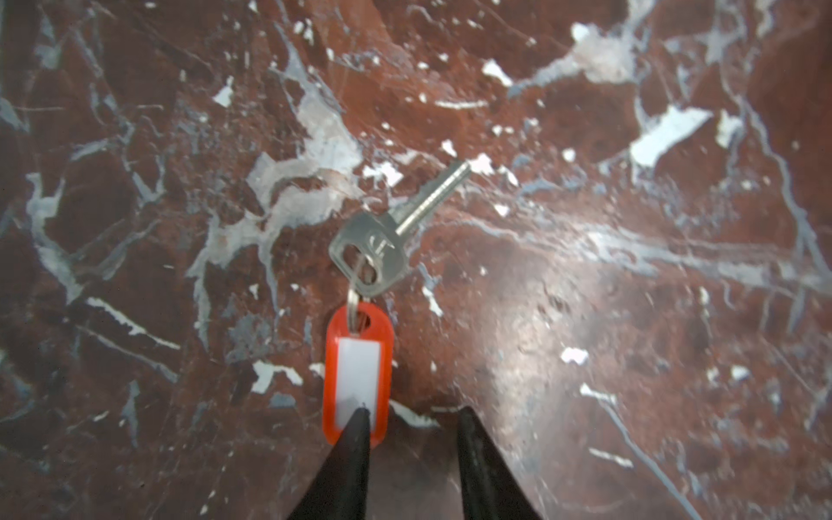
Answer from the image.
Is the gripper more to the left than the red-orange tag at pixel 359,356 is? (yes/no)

no

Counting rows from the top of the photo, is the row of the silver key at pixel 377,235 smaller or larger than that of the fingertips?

smaller

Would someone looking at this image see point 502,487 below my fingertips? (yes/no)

yes

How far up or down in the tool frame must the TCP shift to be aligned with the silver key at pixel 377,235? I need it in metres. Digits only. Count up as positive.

0.051

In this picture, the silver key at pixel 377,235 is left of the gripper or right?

left

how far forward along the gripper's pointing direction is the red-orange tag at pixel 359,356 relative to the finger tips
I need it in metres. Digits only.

0.013

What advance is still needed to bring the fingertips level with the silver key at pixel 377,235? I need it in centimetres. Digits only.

2.9

